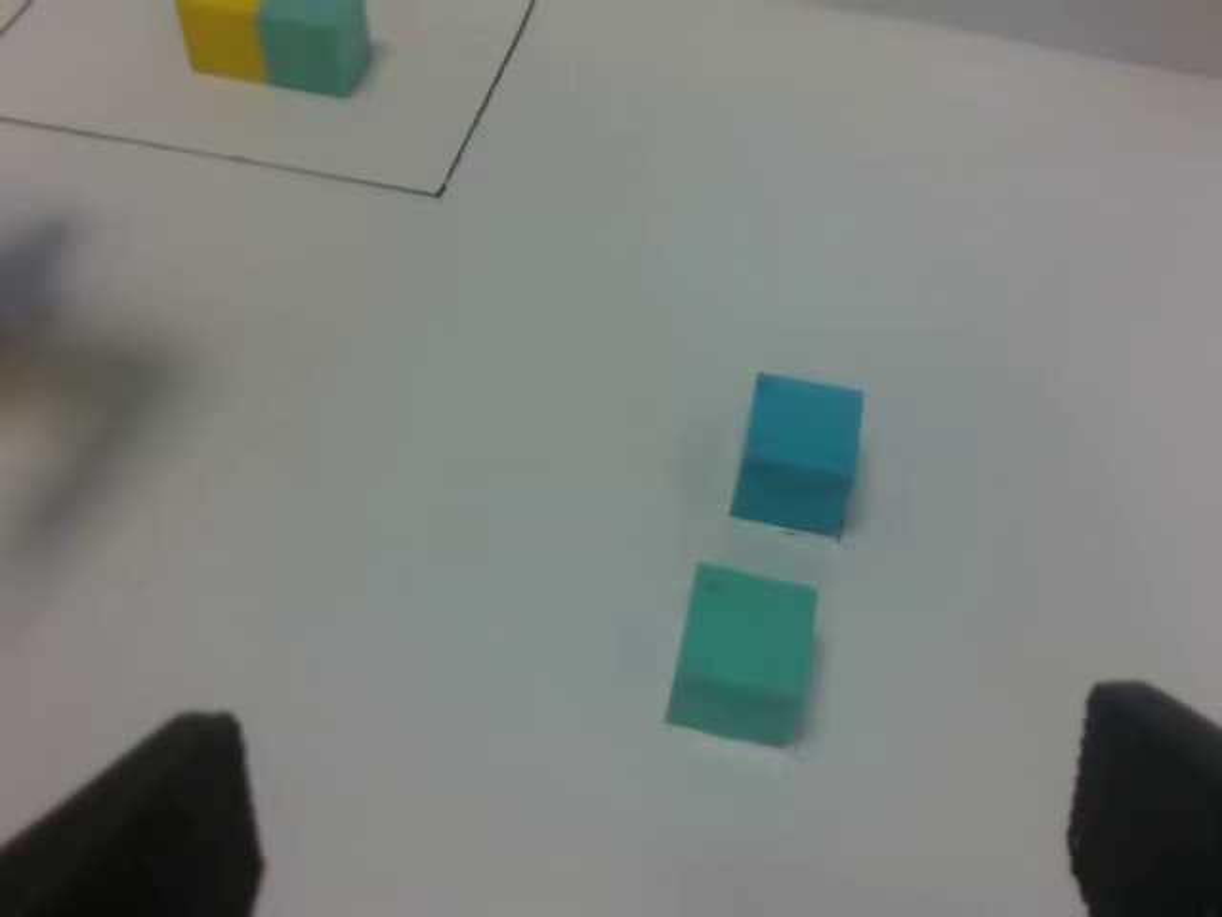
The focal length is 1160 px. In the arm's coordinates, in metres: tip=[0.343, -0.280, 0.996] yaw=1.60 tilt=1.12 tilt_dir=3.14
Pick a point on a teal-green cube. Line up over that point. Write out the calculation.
Teal-green cube: at (745, 667)
Going straight down, the gripper lands: below the image
Error right in the image: about 0.056 m
Error up in the image: about 0.124 m
Image right, in the arm's axes = (cos(yaw), sin(yaw)) = (cos(1.60), sin(1.60)) = (-0.029, 1.000)
Image up, in the arm's axes = (-sin(yaw), cos(yaw)) = (-1.000, -0.029)
Move = error right * image right + error up * image up = 0.056 * (-0.029, 1.000) + 0.124 * (-1.000, -0.029) = (-0.126, 0.052) m
Target = tip + move = (0.343, -0.280) + (-0.126, 0.052) = (0.217, -0.228) m
Distance to move = sqrt((-0.126)^2 + 0.052^2) = 0.136 m
Lined up to begin with (within 0.02 m)? 0.136 >= 0.02, so no
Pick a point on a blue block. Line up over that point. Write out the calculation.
Blue block: at (804, 430)
Going straight down, the gripper lands: below the image
Error right in the image: about 0.083 m
Error up in the image: about 0.215 m
Image right, in the arm's axes = (cos(yaw), sin(yaw)) = (cos(1.60), sin(1.60)) = (-0.029, 1.000)
Image up, in the arm's axes = (-sin(yaw), cos(yaw)) = (-1.000, -0.029)
Move = error right * image right + error up * image up = 0.083 * (-0.029, 1.000) + 0.215 * (-1.000, -0.029) = (-0.217, 0.077) m
Target = tip + move = (0.343, -0.280) + (-0.217, 0.077) = (0.126, -0.203) m
Distance to move = sqrt((-0.217)^2 + 0.077^2) = 0.230 m
Lined up to begin with (within 0.02 m)? 0.230 >= 0.02, so no
